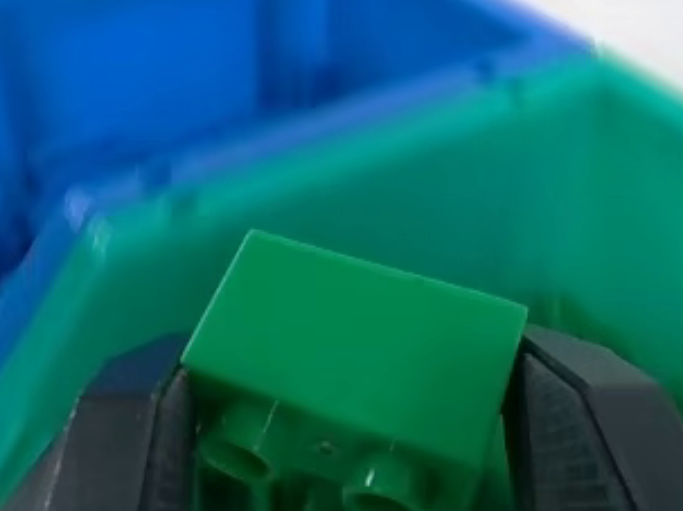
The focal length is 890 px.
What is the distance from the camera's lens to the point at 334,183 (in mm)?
193

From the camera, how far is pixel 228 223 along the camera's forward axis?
0.590 ft

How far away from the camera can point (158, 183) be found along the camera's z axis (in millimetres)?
179

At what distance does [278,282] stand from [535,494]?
0.034 meters

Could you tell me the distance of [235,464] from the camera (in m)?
0.094

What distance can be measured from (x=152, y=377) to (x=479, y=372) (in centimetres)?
3.3

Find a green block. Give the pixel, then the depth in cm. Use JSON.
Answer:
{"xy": [361, 341], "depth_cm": 9.3}

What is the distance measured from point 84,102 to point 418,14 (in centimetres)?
10.9

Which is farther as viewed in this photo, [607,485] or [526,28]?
[526,28]

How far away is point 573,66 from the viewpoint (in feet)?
0.758

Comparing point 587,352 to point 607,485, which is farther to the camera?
point 587,352

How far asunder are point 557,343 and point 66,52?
0.731 feet

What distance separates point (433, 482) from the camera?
90 millimetres

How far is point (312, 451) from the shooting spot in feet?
0.300

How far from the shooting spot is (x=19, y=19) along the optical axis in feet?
0.853

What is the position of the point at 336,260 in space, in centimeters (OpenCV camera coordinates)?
(-0.1, 0.1, 9.8)

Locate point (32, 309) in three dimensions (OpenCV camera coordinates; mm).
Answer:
(-61, 11, 173)

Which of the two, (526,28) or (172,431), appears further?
(526,28)
